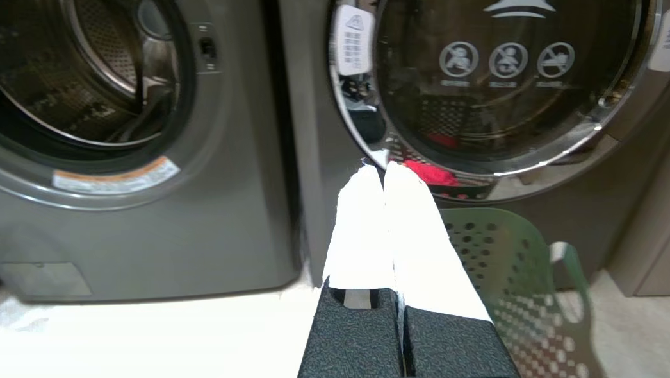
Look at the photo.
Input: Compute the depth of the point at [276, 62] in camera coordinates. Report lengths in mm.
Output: About 694 mm
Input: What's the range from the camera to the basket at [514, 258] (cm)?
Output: About 73.0 cm
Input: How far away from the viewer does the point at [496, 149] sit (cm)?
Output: About 70.0 cm
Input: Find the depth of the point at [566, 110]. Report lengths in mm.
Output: About 661 mm
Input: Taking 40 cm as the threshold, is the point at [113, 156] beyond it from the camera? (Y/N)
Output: Y
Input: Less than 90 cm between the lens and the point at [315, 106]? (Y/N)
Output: Y
